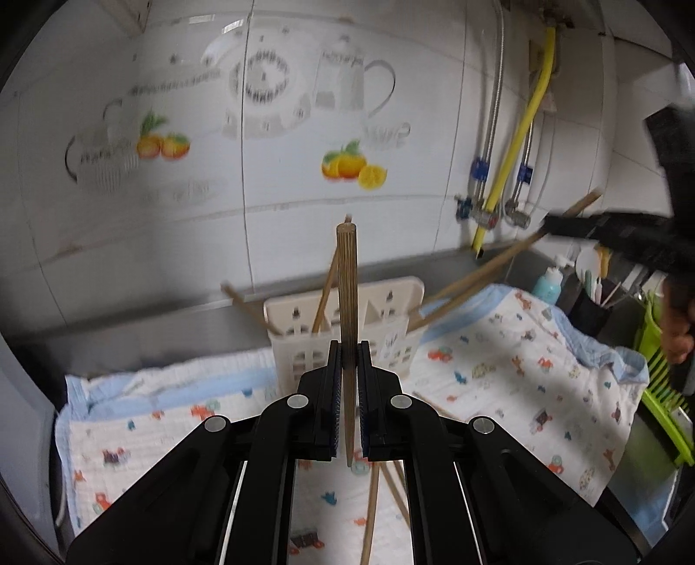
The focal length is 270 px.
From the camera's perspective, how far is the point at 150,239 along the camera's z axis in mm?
258

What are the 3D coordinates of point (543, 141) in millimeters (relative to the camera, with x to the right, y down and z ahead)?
(479, -346, 468)

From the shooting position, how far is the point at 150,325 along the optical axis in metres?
0.28

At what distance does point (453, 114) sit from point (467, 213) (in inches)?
7.52

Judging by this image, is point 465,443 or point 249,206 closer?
point 465,443

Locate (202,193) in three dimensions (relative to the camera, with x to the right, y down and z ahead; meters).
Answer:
(-0.172, -0.102, 0.265)

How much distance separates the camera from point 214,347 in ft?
1.13

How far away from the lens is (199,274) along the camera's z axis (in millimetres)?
314

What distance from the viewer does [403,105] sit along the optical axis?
31.3cm

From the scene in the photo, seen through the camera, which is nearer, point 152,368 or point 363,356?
point 363,356

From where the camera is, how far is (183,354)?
32.6cm

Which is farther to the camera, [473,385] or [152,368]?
[473,385]

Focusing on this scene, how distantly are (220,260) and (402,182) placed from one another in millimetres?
285

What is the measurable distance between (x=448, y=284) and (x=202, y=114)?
1.695 feet

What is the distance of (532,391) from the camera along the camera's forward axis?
351mm

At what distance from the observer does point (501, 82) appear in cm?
29.0

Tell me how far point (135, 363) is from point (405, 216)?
1.607ft

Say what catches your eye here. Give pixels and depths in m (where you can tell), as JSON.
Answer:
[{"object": "yellow hose", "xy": [513, 157], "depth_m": 0.395}, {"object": "green rack", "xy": [665, 391]}, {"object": "blue bottle", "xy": [547, 283], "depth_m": 0.492}, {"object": "patterned cloth", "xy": [521, 348], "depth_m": 0.437}, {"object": "cream slotted utensil basket", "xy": [391, 313]}, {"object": "wooden chopstick", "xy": [348, 283], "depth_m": 0.104}]
